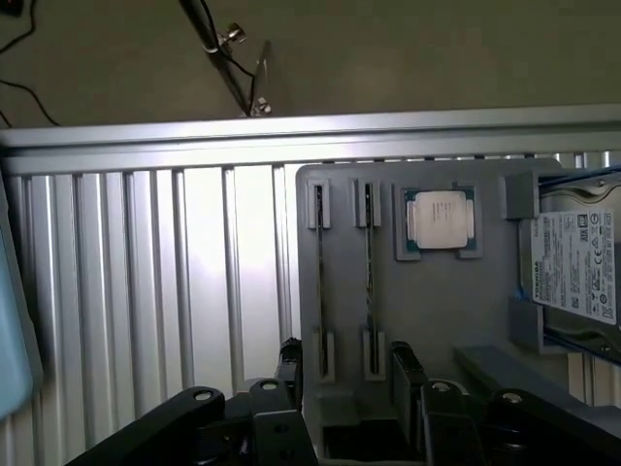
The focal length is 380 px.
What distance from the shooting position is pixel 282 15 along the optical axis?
3.671ft

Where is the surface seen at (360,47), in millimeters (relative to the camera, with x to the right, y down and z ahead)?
(149, -560, 1118)

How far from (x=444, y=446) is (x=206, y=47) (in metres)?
0.495

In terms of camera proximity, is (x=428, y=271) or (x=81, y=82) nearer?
(x=428, y=271)

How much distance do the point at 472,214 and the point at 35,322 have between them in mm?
345

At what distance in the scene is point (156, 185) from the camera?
0.298m

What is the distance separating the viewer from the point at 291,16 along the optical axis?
3.670ft

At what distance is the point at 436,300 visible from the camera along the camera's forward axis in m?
0.290

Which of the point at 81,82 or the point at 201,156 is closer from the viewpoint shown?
the point at 201,156

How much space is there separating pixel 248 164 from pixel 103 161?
113 mm

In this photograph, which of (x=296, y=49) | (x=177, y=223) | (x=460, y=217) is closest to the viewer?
(x=460, y=217)

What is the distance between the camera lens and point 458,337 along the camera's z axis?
0.952 ft

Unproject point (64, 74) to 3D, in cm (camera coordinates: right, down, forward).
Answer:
(-74.7, -49.6, 115.0)

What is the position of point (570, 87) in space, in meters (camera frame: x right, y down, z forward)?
(0.768, -0.441, 1.116)

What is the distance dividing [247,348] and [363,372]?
0.296 ft

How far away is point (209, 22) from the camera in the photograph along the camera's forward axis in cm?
39.8

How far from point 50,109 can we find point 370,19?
3.267 ft

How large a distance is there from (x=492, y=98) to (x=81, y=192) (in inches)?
45.30

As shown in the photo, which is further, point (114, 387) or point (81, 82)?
point (81, 82)

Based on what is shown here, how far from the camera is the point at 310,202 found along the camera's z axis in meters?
0.271

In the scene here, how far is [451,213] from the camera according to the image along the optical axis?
0.278 m

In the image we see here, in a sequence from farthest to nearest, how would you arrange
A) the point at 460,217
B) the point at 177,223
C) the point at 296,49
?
the point at 296,49
the point at 177,223
the point at 460,217

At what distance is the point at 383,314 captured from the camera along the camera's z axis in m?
0.289
